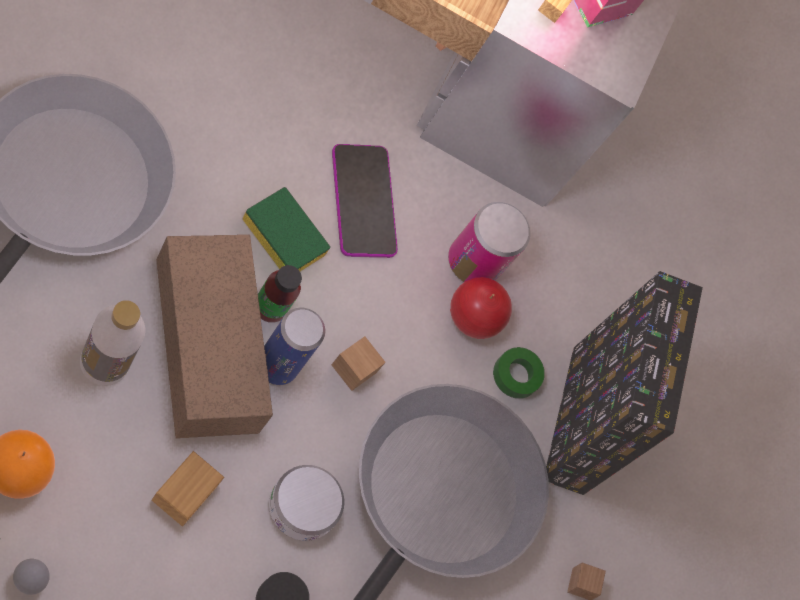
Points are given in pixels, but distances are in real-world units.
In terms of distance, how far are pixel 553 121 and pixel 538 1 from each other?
0.507ft

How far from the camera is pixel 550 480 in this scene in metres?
2.249

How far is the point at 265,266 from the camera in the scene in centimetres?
225.2

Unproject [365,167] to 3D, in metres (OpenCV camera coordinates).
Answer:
(-0.044, -0.170, 2.334)

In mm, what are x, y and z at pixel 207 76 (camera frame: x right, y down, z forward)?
(-246, -286, 2324)

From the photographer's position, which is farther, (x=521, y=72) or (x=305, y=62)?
(x=305, y=62)

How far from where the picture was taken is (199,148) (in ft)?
7.491

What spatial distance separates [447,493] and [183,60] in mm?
646

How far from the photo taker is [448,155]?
2.387 m

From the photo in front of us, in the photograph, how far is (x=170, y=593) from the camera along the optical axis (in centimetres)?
207.0

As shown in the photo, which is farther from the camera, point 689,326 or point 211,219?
point 211,219

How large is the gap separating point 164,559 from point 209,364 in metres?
0.229

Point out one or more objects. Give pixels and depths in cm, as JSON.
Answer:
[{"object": "can", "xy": [306, 502], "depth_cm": 211.9}, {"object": "ball", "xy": [31, 576], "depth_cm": 199.1}]

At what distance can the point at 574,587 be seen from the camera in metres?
2.192

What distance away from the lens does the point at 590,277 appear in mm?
2383

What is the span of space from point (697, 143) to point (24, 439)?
103.4 centimetres

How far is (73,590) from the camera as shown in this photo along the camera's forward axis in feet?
6.688
